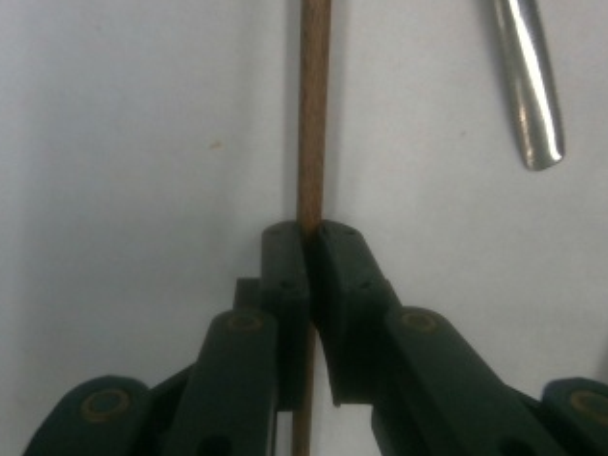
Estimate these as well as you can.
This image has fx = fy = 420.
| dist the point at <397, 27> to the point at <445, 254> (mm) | 60 |
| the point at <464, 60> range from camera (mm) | 105 |
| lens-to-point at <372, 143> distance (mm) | 108 |
